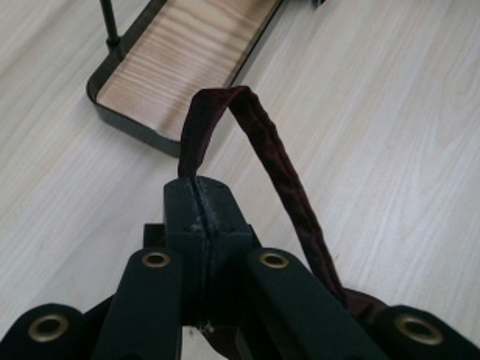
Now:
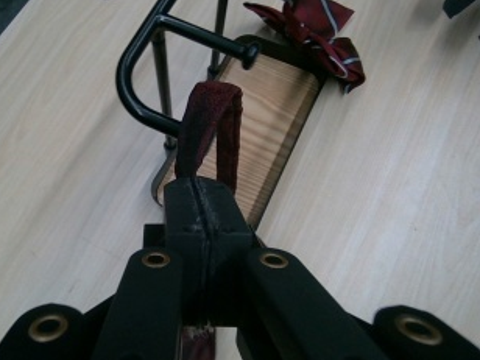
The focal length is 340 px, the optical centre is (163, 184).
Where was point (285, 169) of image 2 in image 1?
[247, 80]
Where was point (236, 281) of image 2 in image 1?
on the gripper
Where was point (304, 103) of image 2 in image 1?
[270, 11]
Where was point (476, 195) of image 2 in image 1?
[457, 113]
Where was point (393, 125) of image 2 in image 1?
[369, 40]
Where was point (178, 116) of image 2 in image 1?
[131, 24]
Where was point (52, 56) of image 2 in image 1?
out of view
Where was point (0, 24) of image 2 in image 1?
out of view
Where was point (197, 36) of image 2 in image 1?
out of view
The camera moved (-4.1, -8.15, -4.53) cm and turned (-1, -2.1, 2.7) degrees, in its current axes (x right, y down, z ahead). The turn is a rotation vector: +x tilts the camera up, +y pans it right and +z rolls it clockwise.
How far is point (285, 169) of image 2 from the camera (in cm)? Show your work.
Match in image 1: (247, 80)
Lens distortion: small
With the camera's turn undone = (247, 80) rotated by (1, 2.1, -2.7) degrees = (256, 68)
Shift in y = 68 − 169 = -101 px
Pixels from centre = 68 − 184 = -116 px
Depth = (focal length × move down − pixels from centre × move ahead) / shift = (340 × (-8.15) − (-116) × (-4.53)) / (-101) = (-2771 − 525.48) / (-101) = -3296.48 / (-101) = 32.6 cm
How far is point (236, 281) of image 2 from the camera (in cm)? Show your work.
Match in image 1: it moves with the camera, so can't triangulate
Depth ≈ 8.1 cm
